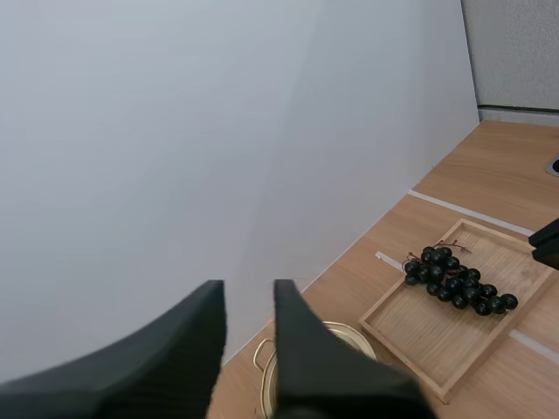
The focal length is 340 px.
Compute the depth of pixel <496, 135> in camera coordinates. Report lengths in m. Round it. Digits only. 0.73
Compute the depth of pixel <106, 210> in camera coordinates. Report lengths in m. Round it. Digits only. 0.43
Compute the depth of pixel <247, 342> in camera coordinates. Report lengths in m. Round it. Digits only. 0.64
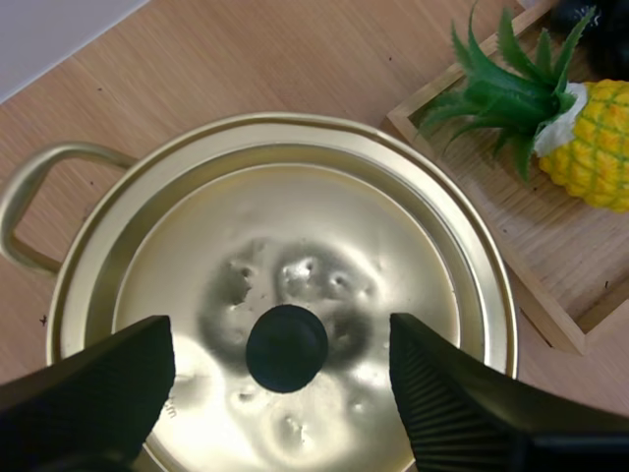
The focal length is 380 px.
Compute the depth of pixel <574, 319> in camera coordinates. Report lengths in m. Round it. Digits only. 0.21
Compute the depth of pixel <167, 78> in camera coordinates. Report lengths in m. Round it. Digits only. 0.22
Compute the depth of pixel <83, 178> in camera coordinates. Report lengths in m. Round it. Digits only. 0.21
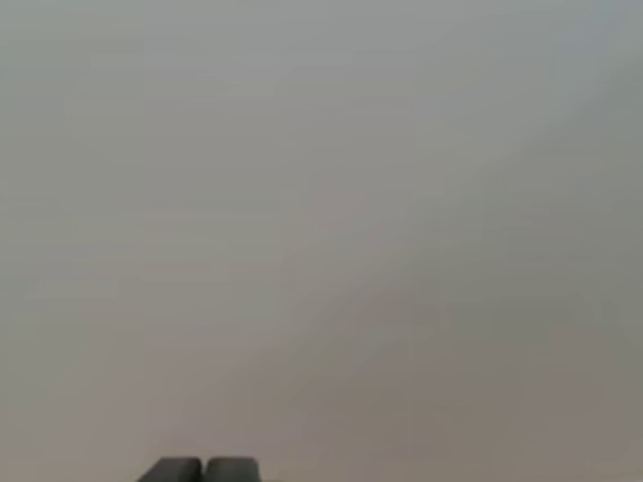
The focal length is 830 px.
Compute the depth of pixel <115, 349> in camera coordinates. Report lengths in m. Round it. Digits only. 0.49
Compute the depth of pixel <15, 174> in camera coordinates. Report lengths in m. Round it. Digits only. 0.46
Compute the depth of pixel <584, 449> in camera coordinates. Report lengths in m. Round it. Digits only. 0.55
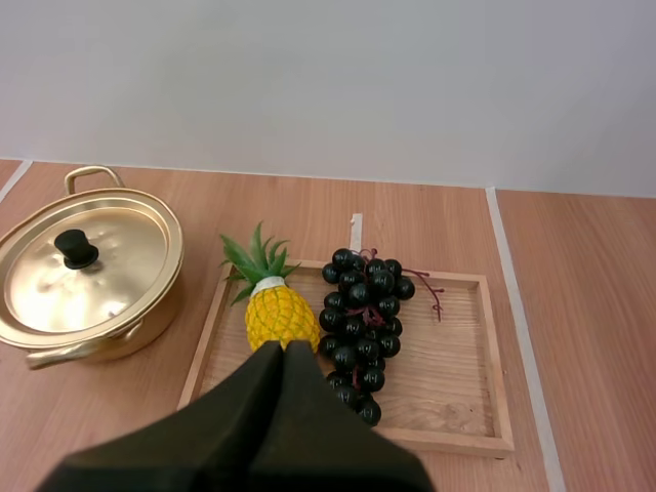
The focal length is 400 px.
Compute the depth of pixel <7, 315> in camera coordinates. Report lengths in m. Round it. Digits only. 0.31
Compute the depth of pixel <197, 424> in camera coordinates. Report lengths in m. Round it. Digits only. 0.06
Compute the depth of pixel <269, 268> in camera coordinates. Report lengths in m. Round it. Digits only. 0.36
